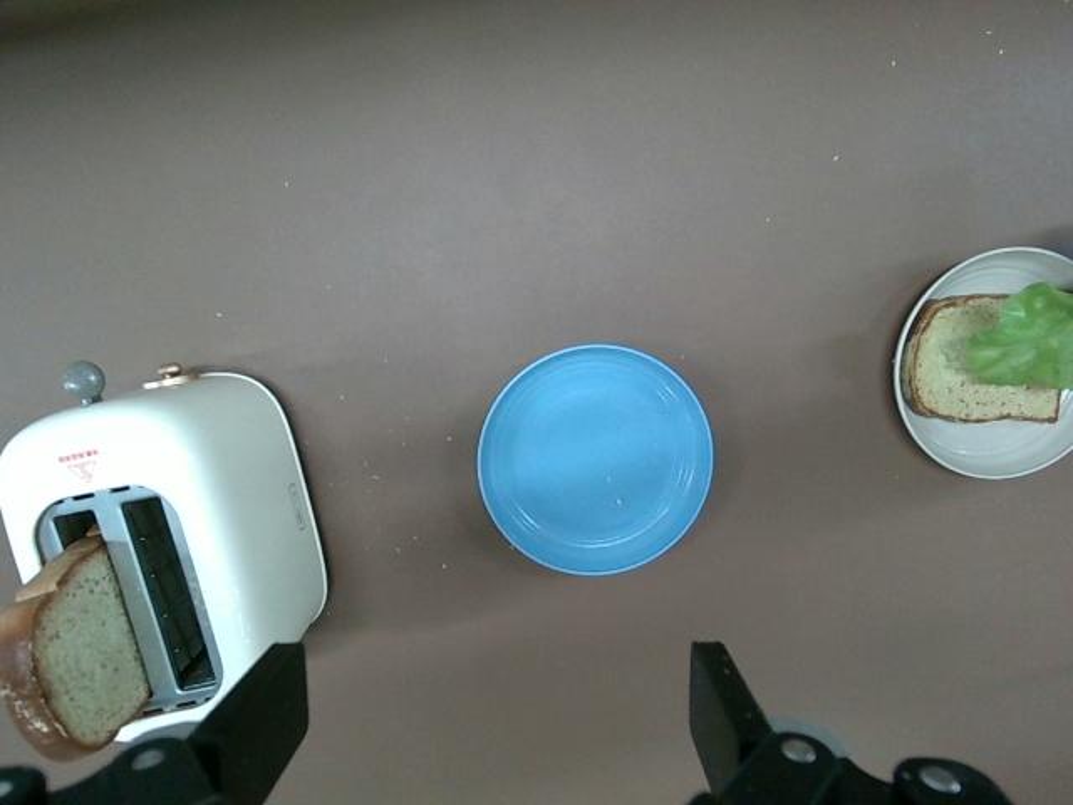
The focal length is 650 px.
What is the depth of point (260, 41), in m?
0.504
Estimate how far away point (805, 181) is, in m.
0.540
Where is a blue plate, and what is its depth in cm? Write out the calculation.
Pixel: (597, 451)
Opposite edges: (478, 460), (713, 460)
Size in the image = 713 - 478 = 235 px
Real size ≈ 19.9 cm
Depth = focal length × real size / size in the image = 650 × 19.9 / 235 = 55.0 cm
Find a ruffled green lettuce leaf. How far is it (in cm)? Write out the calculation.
Pixel: (1026, 351)
Opposite edges: (1020, 292), (1020, 384)
Size in the image = 384 - 292 = 92 px
Real size ≈ 7.6 cm
Depth = focal length × real size / size in the image = 650 × 7.6 / 92 = 53.7 cm
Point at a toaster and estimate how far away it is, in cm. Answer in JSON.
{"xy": [185, 468], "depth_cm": 39.4}
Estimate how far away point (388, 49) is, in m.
0.510
